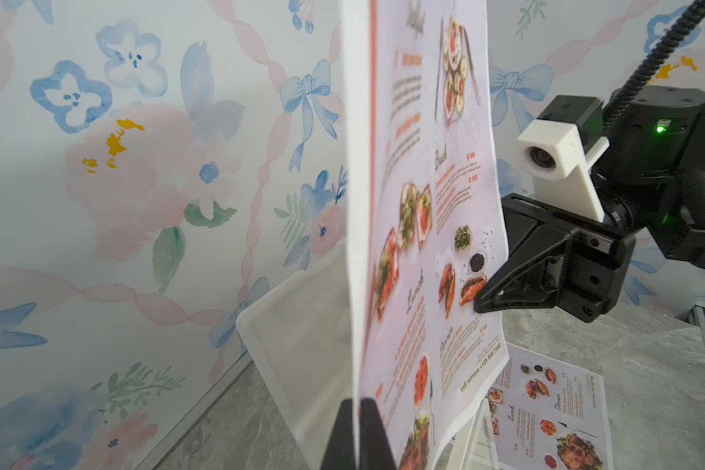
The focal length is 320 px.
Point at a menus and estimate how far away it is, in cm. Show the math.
Position in the image: (551, 430)
Edges: (495, 435), (607, 421)
Span in pixels = √((607 - 495)² + (435 - 421)²) = 113 px
True span ≈ 18.3 cm
Depth = focal length · true span / span in pixels = 320 · 18.3 / 113 = 51.8 cm
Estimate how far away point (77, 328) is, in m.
0.375
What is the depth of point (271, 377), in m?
0.339
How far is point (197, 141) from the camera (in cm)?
44.1
